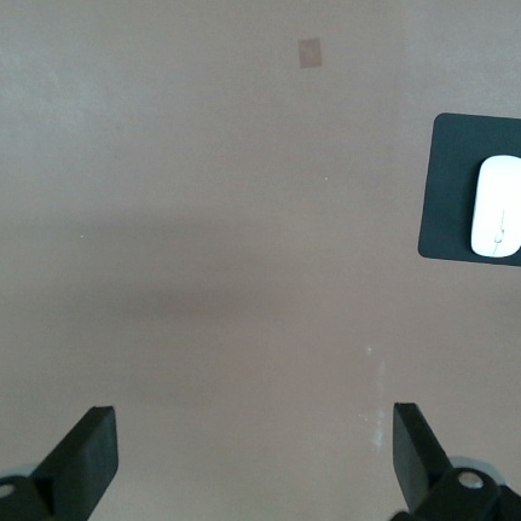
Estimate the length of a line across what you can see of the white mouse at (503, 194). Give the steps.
Physical size ≈ 11.0 cm
Edge pixels: (495, 256), (509, 156)
Size in the image = √((509 - 495)² + (256 - 156)²) = 101 px
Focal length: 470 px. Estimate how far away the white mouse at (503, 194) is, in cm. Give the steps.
Depth = focal length × physical size / size in the image = 470 × 11.0 / 101 = 51.2 cm
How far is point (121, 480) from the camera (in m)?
0.630
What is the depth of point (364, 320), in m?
0.559
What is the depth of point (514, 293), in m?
0.537
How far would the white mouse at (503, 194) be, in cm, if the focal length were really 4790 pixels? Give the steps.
Depth = focal length × physical size / size in the image = 4790 × 11.0 / 101 = 521.7 cm
